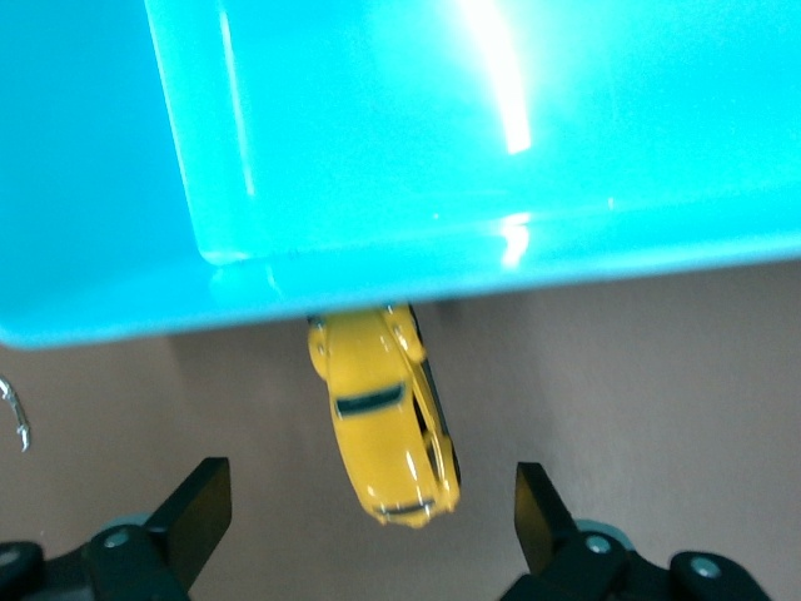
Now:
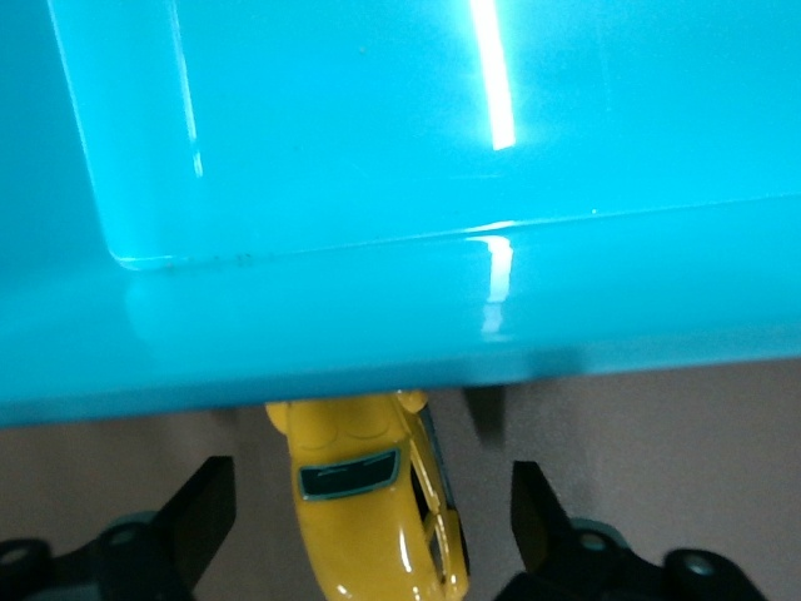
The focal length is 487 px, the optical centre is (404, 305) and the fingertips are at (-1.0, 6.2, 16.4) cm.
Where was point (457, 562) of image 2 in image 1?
[449, 472]
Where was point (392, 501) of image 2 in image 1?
[400, 421]
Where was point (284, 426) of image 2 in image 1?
[324, 370]
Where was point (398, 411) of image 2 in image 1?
[404, 357]
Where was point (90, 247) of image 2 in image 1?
[188, 248]
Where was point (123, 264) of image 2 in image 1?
[207, 260]
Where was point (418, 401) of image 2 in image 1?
[419, 352]
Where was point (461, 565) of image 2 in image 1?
[453, 475]
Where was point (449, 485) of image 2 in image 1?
[444, 417]
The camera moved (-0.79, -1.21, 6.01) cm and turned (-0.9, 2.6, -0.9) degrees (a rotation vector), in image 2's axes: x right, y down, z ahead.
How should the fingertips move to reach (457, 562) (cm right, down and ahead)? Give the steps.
Same point in image 1: (449, 472)
Lens distortion: small
Corrected for the turn = (449, 472) rotated by (0.9, -2.6, 0.9) degrees = (424, 464)
Disparity in y = 464 − 562 = -98 px
Pixels from centre = 464 − 305 = 159 px
Depth = (focal length × move down − pixels from centre × move ahead) / disparity = (487 × (-1.21) − 159 × 6.01) / (-98) = (-589.27 − 955.59) / (-98) = -1544.86 / (-98) = 15.8 cm
Right of the camera = (x − centre x) × depth / focal length = (457 − 404) × 15.8 / 487 = 1.7 cm
Down from the camera = (y − centre y) × depth / focal length = (562 − 305) × 15.8 / 487 = 8.3 cm
Offset = (right, down, depth) − fingertips = (1.7, 8.3, 15.8) − (-1.0, 6.2, 16.4) = (2.7, 2.1, -0.6) cm
Between the fingers? no
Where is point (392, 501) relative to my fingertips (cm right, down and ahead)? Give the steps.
Same point in image 1: (400, 421)
Lens distortion: small
Corrected for the turn = (400, 421) rotated by (0.9, -2.6, 0.9) degrees = (376, 413)
Disparity in y = 413 − 501 = -88 px
Pixels from centre = 413 − 305 = 108 px
Depth = (focal length × move down − pixels from centre × move ahead) / disparity = (487 × (-1.21) − 108 × 6.01) / (-88) = (-589.27 − 649.08) / (-88) = -1238.35 / (-88) = 14.1 cm
Right of the camera = (x − centre x) × depth / focal length = (392 − 404) × 14.1 / 487 = -0.3 cm
Down from the camera = (y − centre y) × depth / focal length = (501 − 305) × 14.1 / 487 = 5.7 cm
Offset = (right, down, depth) − fingertips = (-0.3, 5.7, 14.1) − (-1.0, 6.2, 16.4) = (0.7, -0.5, -2.3) cm
Between the fingers? yes
